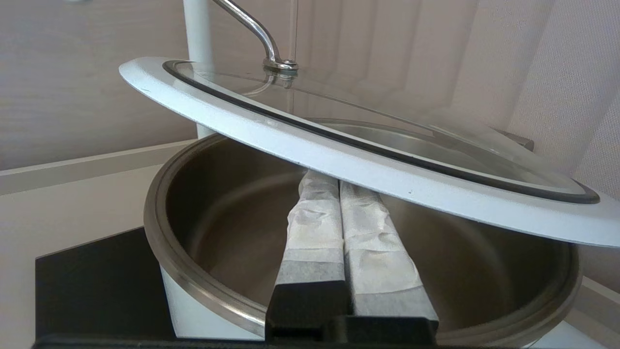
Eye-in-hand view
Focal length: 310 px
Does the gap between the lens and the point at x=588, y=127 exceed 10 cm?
yep
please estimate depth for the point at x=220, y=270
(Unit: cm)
It's 29.2 cm away.
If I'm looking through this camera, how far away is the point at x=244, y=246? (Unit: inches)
13.0 in.
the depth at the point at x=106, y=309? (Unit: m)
Around 0.263 m.
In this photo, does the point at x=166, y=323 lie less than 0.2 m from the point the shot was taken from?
nope
